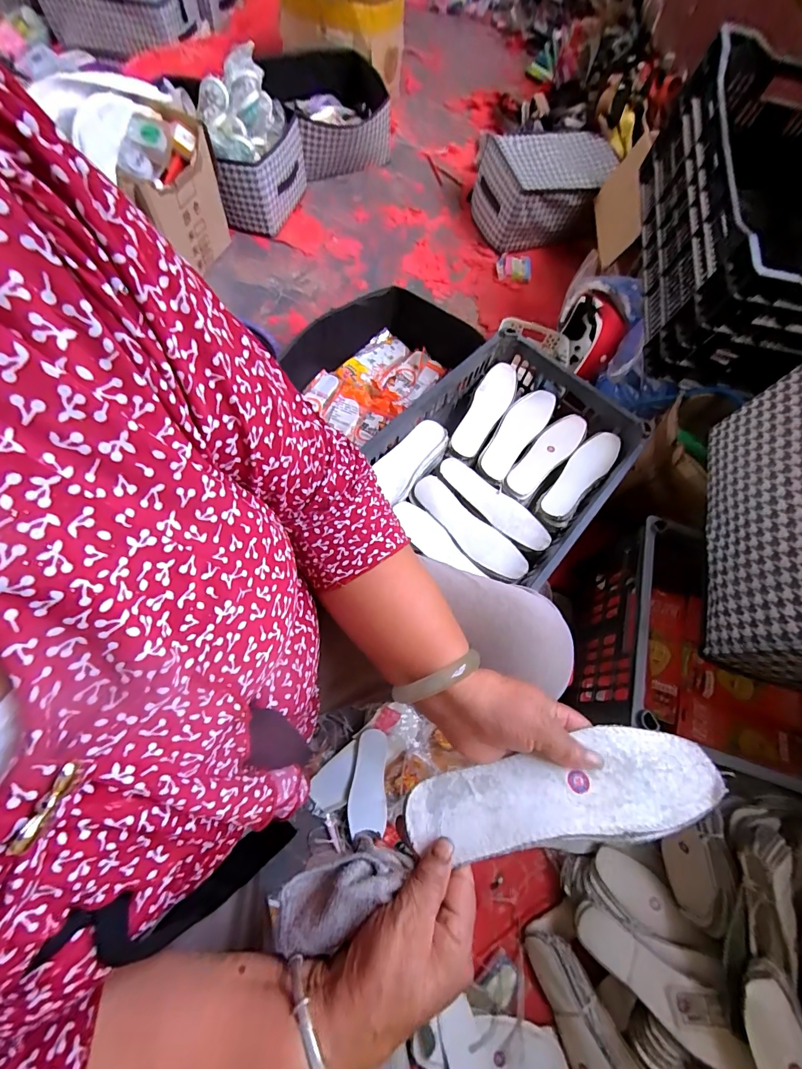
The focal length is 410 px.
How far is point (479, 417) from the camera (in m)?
0.768
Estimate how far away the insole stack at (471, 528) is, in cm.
68.2
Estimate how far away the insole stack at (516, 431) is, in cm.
79.6
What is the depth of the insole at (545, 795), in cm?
30.7
